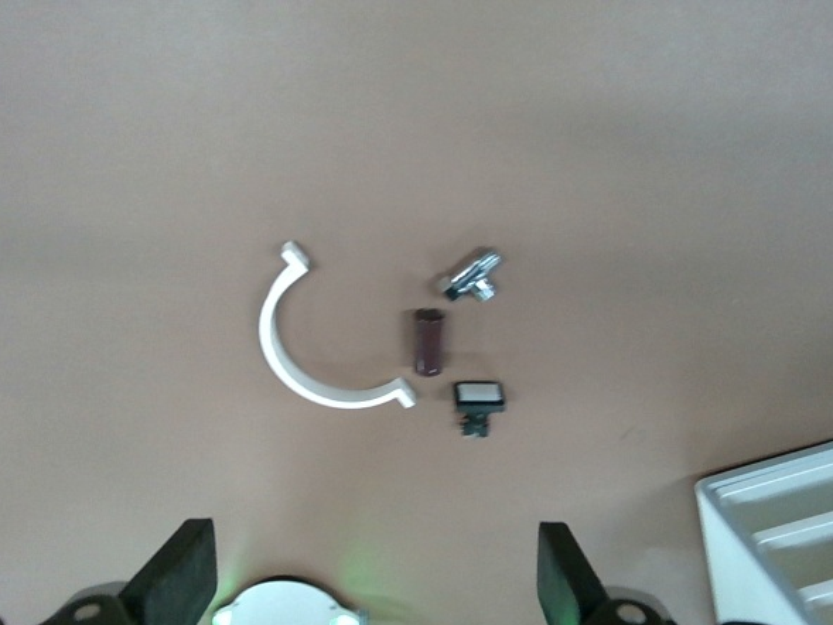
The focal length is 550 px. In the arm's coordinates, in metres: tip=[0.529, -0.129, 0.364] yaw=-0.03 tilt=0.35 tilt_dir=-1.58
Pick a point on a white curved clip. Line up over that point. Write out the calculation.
White curved clip: at (351, 399)
Where the gripper would land: (392, 240)
Offset right in the image ≈ -0.049 m
Offset up in the image ≈ -0.165 m
Image right, in the arm's axes = (cos(yaw), sin(yaw)) = (cos(-0.03), sin(-0.03)) = (1.000, -0.030)
Image up, in the arm's axes = (-sin(yaw), cos(yaw)) = (0.030, 1.000)
Move = offset right · image right + offset up · image up = -0.049 · (1.000, -0.030) + (-0.165) · (0.030, 1.000) = (-0.054, -0.164) m
New position = tip + move = (0.529, -0.129) + (-0.054, -0.164) = (0.475, -0.293) m
Length of the move = √((-0.054)² + (-0.164)²) = 0.173 m
Lined up to begin with (within 0.02 m)? 0.173 ≥ 0.02, so no
